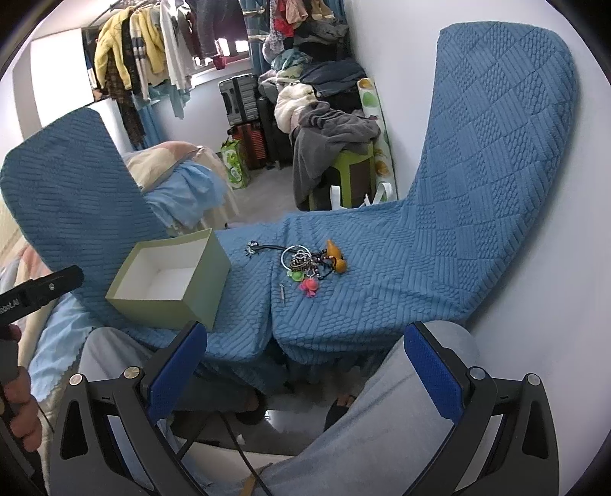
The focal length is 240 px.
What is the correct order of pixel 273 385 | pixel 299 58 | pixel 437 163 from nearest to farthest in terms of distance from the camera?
pixel 437 163 → pixel 273 385 → pixel 299 58

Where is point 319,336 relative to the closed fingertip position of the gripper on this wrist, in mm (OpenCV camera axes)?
(26, 101, 247)

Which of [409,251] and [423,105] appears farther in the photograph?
[423,105]

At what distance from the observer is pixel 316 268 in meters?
0.47

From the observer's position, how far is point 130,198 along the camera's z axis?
488 millimetres

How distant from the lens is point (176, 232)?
0.71 metres

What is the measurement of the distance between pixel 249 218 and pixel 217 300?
3.300 ft

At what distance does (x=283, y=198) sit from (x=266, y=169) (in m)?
0.54

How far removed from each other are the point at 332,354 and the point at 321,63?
148.5 cm

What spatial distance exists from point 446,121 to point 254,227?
1.753 ft

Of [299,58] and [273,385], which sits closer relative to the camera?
[273,385]

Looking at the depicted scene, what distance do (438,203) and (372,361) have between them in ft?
1.24

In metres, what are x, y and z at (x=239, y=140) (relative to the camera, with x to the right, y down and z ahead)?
(-0.476, -0.852, 1.558)

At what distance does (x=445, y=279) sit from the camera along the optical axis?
40.8cm

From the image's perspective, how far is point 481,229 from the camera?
0.31 metres

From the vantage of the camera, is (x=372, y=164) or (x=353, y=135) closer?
(x=353, y=135)

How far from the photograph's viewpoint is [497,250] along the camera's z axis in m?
0.27

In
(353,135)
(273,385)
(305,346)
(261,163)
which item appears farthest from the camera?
(261,163)

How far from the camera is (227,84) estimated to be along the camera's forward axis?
1.33 metres

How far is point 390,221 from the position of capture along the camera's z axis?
0.57 m

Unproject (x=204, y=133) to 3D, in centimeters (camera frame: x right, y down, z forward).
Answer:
(-106.1, -130.0, 211.5)

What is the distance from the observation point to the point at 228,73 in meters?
1.64

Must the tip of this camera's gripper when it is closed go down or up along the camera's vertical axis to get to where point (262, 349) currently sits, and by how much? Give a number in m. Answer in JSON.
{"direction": "down", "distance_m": 0.126}

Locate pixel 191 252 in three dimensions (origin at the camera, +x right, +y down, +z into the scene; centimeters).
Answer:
(-25.3, -0.6, 49.0)

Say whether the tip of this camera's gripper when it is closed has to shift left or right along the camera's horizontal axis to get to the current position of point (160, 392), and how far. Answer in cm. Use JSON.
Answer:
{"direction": "left", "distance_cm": 5.3}

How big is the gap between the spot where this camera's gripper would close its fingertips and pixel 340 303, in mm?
297

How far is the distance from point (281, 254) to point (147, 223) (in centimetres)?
39.7
